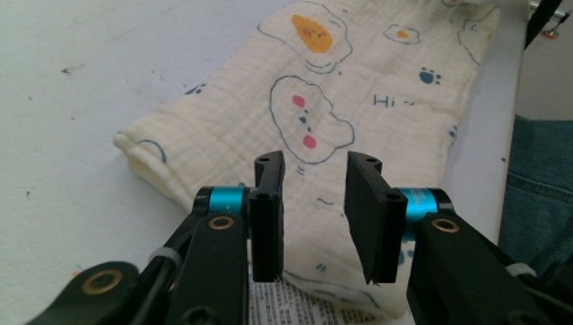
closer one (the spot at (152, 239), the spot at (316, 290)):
The spot at (316, 290)
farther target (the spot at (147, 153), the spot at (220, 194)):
The spot at (147, 153)
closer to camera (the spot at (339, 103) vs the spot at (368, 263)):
The spot at (368, 263)
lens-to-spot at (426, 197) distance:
3.1 in
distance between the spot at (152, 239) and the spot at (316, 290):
3.0 in
